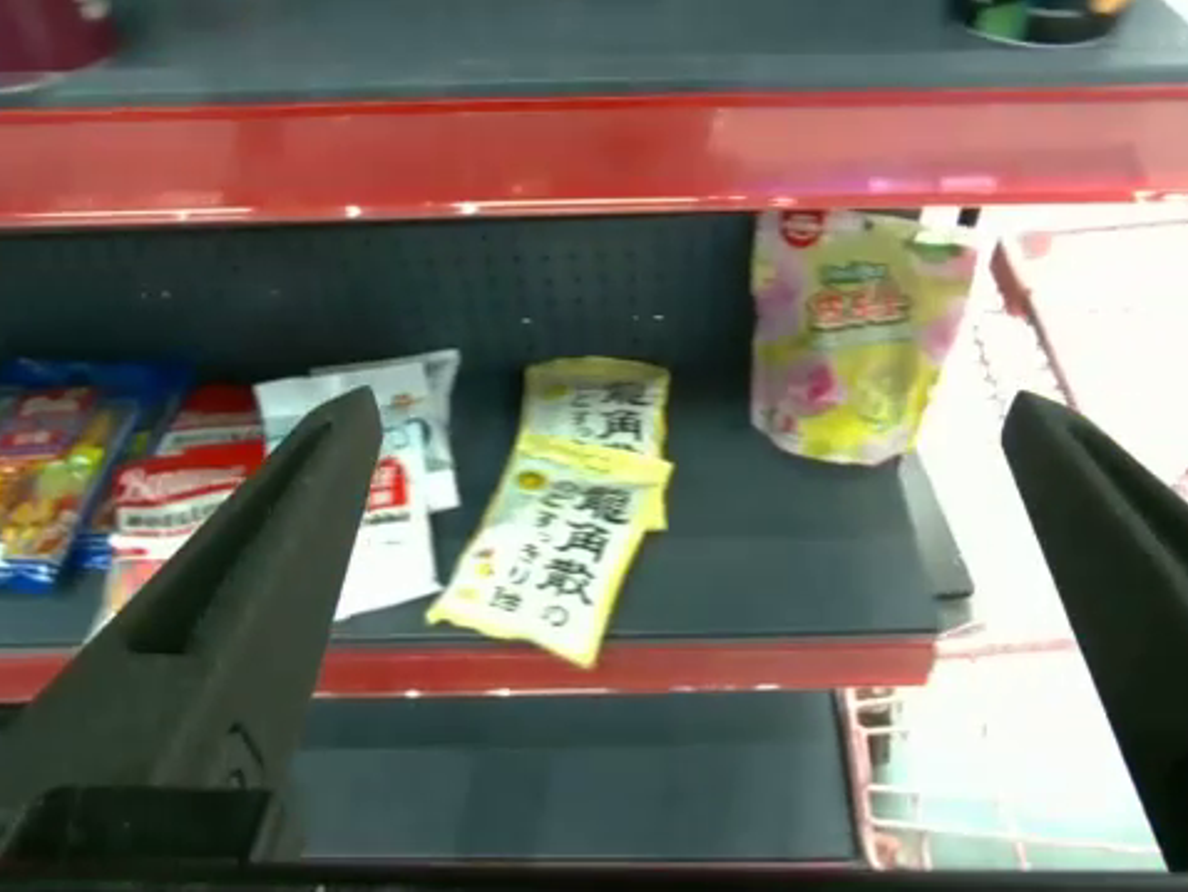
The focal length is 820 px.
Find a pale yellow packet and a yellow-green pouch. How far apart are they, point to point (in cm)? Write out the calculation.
Pale yellow packet: pixel (577, 505), depth ≈ 65.3 cm
Yellow-green pouch: pixel (853, 334), depth ≈ 64.5 cm
Gap across the image ≈ 25.6 cm
Depth gap = 65.3 − 64.5 = 0.8 cm
Straight-line distance = √(gap across the image² + depth gap²) = √(25.6² + 0.8²) = 25.6 cm
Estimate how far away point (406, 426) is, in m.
0.678
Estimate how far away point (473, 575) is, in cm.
61.4
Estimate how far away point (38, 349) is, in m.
0.772
